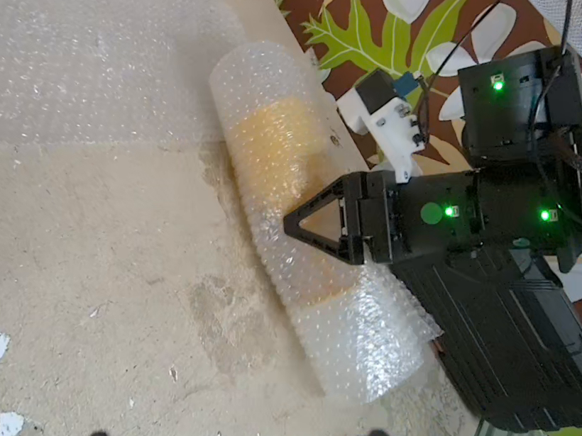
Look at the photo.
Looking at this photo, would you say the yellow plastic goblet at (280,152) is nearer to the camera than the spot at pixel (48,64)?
no
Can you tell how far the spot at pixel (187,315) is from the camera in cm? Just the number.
36.6
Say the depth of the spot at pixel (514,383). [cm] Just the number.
56.2
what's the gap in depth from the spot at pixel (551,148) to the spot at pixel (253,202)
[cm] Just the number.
12.3
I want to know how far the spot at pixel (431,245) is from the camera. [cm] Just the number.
37.7
